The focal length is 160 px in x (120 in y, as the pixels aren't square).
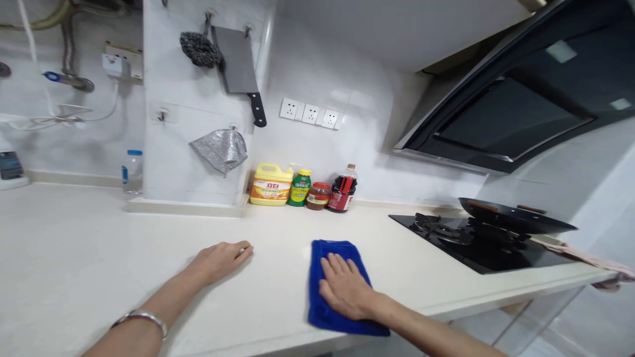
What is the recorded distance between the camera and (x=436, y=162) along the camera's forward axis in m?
0.95

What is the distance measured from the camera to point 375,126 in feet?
2.52

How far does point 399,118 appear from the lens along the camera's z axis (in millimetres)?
788

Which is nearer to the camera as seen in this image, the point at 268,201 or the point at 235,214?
the point at 235,214

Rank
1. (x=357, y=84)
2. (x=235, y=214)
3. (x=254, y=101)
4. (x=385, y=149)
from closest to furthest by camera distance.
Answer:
(x=254, y=101), (x=235, y=214), (x=357, y=84), (x=385, y=149)

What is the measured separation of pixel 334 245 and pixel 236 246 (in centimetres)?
25.1

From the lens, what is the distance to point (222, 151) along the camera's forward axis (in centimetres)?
42.8

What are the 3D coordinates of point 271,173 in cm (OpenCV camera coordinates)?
(-20.3, -2.7, 64.1)

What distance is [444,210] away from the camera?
119.2cm

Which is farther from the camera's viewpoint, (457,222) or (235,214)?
(457,222)

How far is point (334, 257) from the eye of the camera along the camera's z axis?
1.318 feet

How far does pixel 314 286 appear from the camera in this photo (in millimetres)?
313

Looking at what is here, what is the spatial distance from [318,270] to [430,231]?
0.59 m

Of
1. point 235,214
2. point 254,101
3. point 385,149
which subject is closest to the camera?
point 254,101

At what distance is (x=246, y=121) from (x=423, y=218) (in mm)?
953

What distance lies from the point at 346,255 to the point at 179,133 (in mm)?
609

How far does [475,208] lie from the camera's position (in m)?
0.84

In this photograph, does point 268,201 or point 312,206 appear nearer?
point 268,201

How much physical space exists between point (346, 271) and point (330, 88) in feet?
2.63

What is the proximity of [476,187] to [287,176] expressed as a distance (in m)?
1.42

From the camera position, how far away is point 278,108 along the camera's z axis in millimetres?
628

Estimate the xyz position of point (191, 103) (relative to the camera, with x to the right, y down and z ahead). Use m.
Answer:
(-0.333, -0.252, 0.411)

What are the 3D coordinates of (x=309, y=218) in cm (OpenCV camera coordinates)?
(-5.3, 22.0, 67.2)
